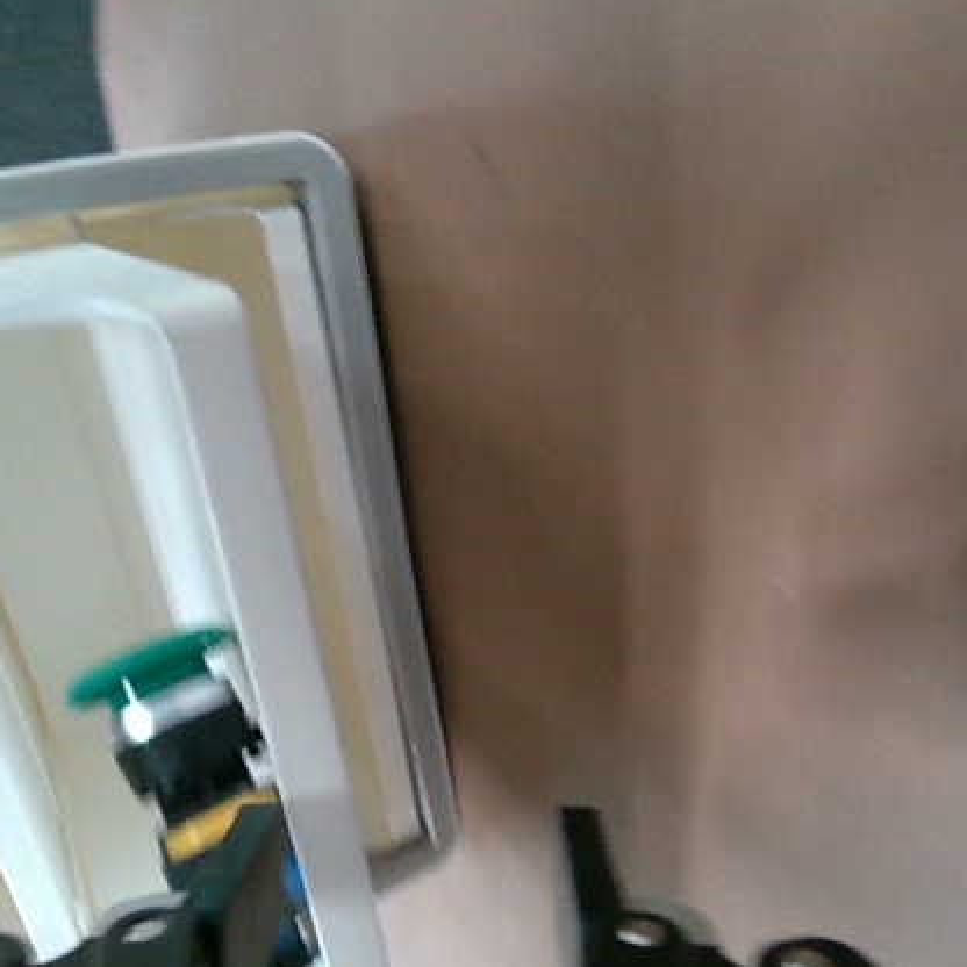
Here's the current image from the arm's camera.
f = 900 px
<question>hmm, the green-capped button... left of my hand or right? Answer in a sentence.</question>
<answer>Relative to my fingers, the green-capped button is on my left.</answer>
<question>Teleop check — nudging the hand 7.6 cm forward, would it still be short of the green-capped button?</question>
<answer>nope</answer>
